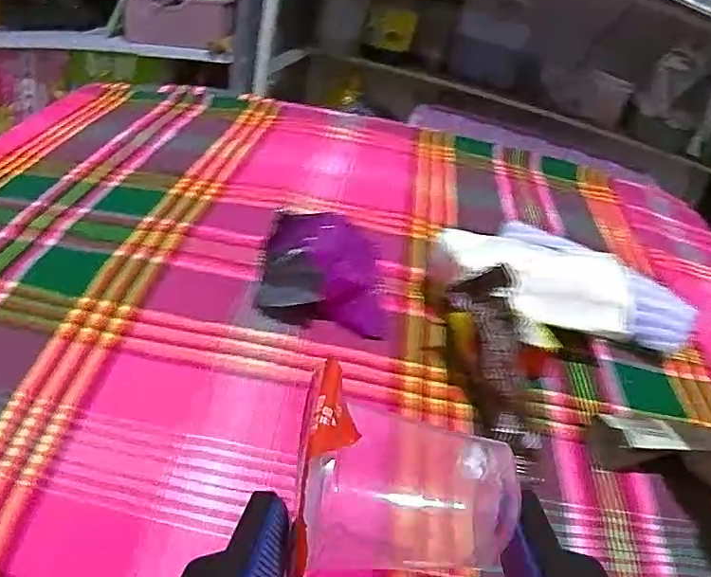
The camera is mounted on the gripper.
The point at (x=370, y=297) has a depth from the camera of 26 centimetres.
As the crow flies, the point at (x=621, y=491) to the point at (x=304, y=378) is 13 centimetres.
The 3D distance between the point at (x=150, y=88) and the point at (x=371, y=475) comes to 50 centimetres.
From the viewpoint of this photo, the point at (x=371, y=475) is 9 centimetres away.
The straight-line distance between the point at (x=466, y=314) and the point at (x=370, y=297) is 5 centimetres.
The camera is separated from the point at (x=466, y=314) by 23 centimetres.
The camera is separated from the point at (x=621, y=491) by 20 centimetres.
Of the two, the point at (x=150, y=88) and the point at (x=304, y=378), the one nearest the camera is the point at (x=304, y=378).
